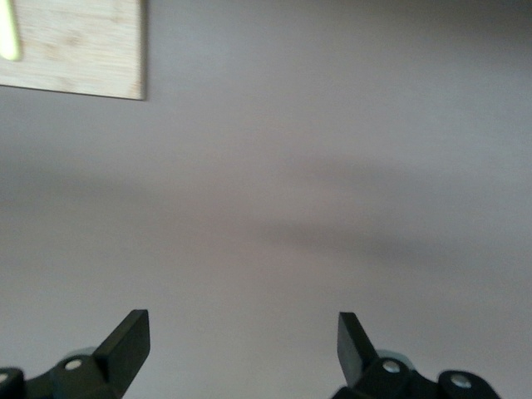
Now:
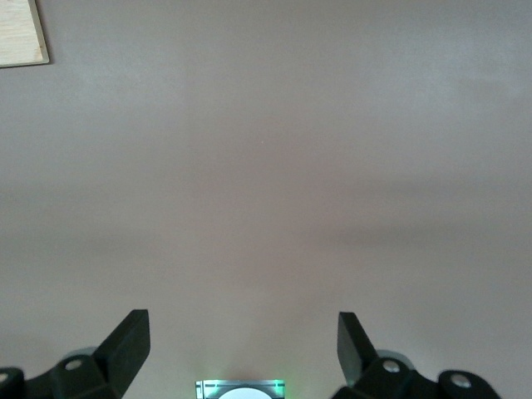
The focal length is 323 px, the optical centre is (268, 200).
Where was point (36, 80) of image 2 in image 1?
[122, 116]
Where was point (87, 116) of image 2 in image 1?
[172, 168]
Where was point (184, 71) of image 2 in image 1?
[300, 141]
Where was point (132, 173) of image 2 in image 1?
[208, 239]
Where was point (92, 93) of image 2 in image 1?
[185, 143]
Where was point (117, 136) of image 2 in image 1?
[202, 196]
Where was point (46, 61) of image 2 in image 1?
[141, 97]
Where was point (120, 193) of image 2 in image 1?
[189, 258]
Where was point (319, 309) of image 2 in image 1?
out of view
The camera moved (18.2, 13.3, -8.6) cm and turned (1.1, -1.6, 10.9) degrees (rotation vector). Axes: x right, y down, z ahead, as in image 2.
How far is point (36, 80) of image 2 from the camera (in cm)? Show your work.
In image 1: (122, 116)
Lens distortion: small
With the camera's turn undone = (122, 116) rotated by (-1.1, 1.6, -10.9) degrees = (121, 151)
Shift in x = 121 - 36 = 85 px
Pixels from centre = 121 - 268 = -147 px
Depth = (focal length × move right - pixels from centre × move ahead) / shift = (323 × 18.2 - (-147) × (-8.6)) / 85 = (5878.6 - 1264.2) / 85 = 4614.4 / 85 = 54.3 cm
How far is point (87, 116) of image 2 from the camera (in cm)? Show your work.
In image 1: (172, 168)
Lens distortion: small
With the camera's turn undone = (172, 168) rotated by (-1.1, 1.6, -10.9) degrees = (178, 192)
Shift in x = 178 - 87 = 91 px
Pixels from centre = 178 - 268 = -90 px
Depth = (focal length × move right - pixels from centre × move ahead) / shift = (323 × 18.2 - (-90) × (-8.6)) / 91 = (5878.6 - 774) / 91 = 5104.6 / 91 = 56.1 cm
